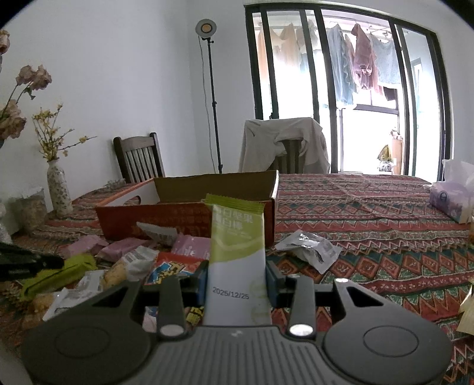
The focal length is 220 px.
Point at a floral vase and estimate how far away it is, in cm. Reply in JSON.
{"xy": [58, 189], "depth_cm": 53.8}
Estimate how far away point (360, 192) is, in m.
0.52
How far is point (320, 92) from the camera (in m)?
1.82
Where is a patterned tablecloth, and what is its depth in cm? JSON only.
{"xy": [370, 237], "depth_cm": 30.6}
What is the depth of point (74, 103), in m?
0.67
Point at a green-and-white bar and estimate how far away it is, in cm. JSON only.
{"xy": [237, 252], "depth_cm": 12.1}
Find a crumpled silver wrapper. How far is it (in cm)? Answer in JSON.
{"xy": [308, 247], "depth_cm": 26.7}
